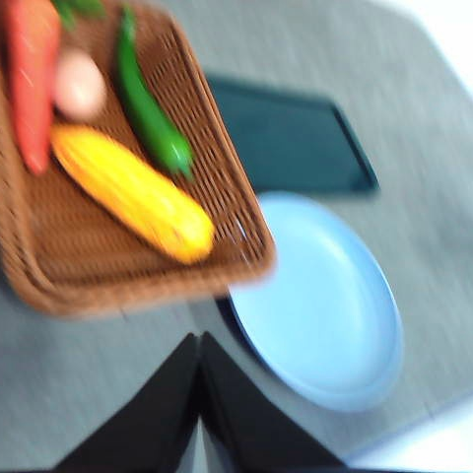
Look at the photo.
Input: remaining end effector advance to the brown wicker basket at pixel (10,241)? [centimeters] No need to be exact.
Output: 13 centimeters
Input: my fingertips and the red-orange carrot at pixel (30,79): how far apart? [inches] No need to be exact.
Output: 11 inches
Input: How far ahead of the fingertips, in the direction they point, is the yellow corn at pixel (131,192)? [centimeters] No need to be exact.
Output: 20 centimeters
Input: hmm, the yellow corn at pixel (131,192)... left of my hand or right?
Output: Left
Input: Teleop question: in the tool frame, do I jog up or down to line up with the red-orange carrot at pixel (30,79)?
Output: Up
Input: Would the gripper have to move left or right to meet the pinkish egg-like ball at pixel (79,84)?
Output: Left
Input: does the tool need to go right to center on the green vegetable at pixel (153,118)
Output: No
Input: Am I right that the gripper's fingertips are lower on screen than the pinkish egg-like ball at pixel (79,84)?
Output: Yes
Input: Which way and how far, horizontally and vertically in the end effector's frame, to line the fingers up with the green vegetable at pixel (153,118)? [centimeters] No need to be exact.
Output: 4 centimeters to the left / 3 centimeters up
